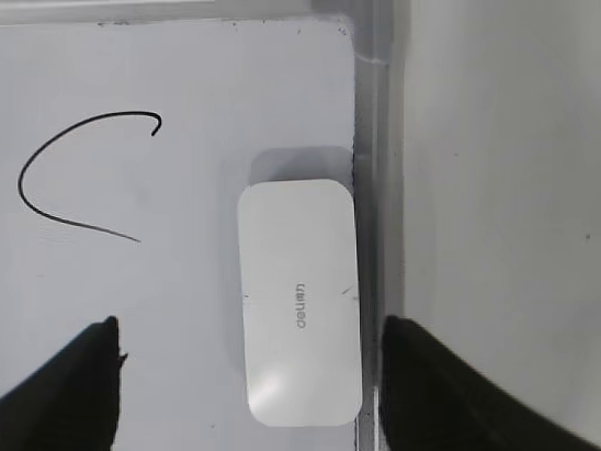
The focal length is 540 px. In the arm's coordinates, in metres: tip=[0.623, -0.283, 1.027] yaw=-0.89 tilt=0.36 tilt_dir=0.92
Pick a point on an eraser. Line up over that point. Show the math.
Eraser: at (297, 302)
Spot straight below the gripper: (269, 266)
Offset right in the picture ~ 0.015 m
Offset up in the picture ~ -0.018 m
Picture right, in the arm's axes = (cos(yaw), sin(yaw)) = (cos(-0.89), sin(-0.89)) = (0.629, -0.777)
Picture up, in the arm's axes = (-sin(yaw), cos(yaw)) = (0.777, 0.629)
Move = offset right * picture right + offset up * picture up = 0.015 * (0.629, -0.777) + (-0.018) * (0.777, 0.629) = (-0.005, -0.023) m
Goal = tip + move = (0.623, -0.283) + (-0.005, -0.023) = (0.618, -0.306) m
Length of the move = sqrt((-0.005)**2 + (-0.023)**2) = 0.024 m
Lined up before the move (within 0.02 m)? 0.024 >= 0.02, so no
